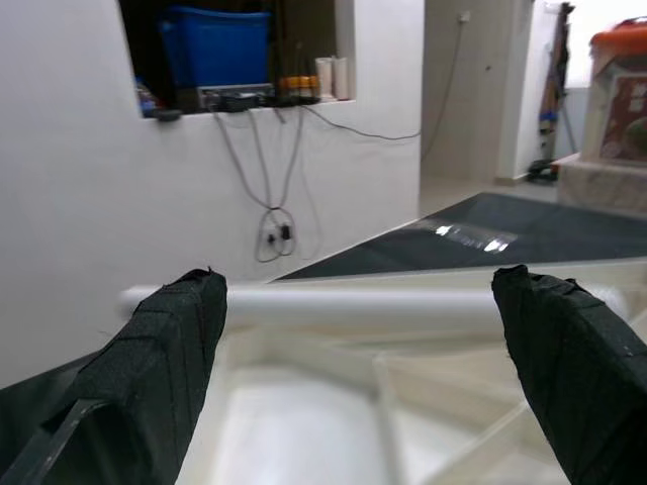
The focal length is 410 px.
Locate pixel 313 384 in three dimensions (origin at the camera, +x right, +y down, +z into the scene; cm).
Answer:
(-0.7, 9.3, 26.1)

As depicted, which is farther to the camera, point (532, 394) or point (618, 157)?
point (618, 157)

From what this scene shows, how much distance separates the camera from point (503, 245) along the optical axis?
1.698 feet

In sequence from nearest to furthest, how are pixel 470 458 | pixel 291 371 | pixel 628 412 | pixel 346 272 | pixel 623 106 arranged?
pixel 628 412, pixel 470 458, pixel 291 371, pixel 346 272, pixel 623 106

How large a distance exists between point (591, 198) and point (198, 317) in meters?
1.026

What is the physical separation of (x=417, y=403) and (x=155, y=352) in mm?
202

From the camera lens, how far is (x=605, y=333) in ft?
0.229

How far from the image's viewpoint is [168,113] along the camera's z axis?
4.289 feet

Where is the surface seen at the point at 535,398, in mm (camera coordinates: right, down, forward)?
(45, 34, 87)

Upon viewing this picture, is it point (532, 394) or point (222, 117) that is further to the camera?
point (222, 117)

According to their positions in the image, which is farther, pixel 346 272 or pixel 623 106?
pixel 623 106

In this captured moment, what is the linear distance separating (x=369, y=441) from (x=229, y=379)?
0.106m

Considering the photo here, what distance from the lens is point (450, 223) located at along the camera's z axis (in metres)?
0.606

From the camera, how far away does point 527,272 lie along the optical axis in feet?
0.320

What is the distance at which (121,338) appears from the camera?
0.073 metres

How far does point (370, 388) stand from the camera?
0.249m

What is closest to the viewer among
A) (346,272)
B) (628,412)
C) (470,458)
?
(628,412)

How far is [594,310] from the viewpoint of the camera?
7.6cm

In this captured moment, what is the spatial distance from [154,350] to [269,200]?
1607 millimetres

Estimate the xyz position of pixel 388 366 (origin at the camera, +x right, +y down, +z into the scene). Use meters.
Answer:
(0.039, 0.078, 0.250)

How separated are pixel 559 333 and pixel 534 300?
1.0cm

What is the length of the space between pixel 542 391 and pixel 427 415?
164 mm

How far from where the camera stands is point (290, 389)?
0.858ft
